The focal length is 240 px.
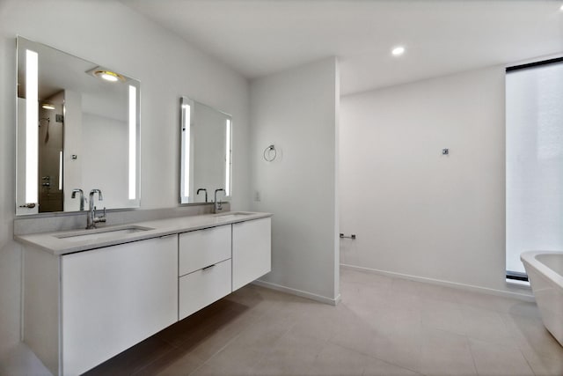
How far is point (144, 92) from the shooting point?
6.36ft

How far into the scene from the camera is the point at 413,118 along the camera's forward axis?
3.10 meters

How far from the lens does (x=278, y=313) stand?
2.24 metres

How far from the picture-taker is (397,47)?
2322 mm

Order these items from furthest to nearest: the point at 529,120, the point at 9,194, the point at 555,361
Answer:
the point at 529,120, the point at 555,361, the point at 9,194

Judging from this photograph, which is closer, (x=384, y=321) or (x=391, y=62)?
(x=384, y=321)

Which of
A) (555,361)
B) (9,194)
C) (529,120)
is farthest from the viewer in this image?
(529,120)

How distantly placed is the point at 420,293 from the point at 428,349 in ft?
3.55

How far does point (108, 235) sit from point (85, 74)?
111 centimetres

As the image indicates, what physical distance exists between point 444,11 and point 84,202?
2972mm

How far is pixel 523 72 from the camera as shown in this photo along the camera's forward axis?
257 centimetres

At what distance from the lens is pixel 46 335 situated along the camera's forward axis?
3.77 ft

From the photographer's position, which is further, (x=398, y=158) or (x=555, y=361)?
(x=398, y=158)

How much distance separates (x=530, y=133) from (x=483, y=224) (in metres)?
1.08

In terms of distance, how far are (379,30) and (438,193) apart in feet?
6.62

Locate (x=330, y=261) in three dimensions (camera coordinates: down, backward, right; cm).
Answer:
(78, -248, 51)

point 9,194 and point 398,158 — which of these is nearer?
point 9,194

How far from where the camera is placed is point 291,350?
1723mm

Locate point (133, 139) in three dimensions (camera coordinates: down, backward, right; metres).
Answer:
(-0.38, -1.86, -1.16)

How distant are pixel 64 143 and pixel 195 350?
166 centimetres

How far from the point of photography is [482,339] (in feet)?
6.06

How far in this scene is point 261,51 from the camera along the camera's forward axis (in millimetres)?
2434

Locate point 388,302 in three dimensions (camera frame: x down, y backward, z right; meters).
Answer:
(1.20, -2.47, 1.12)
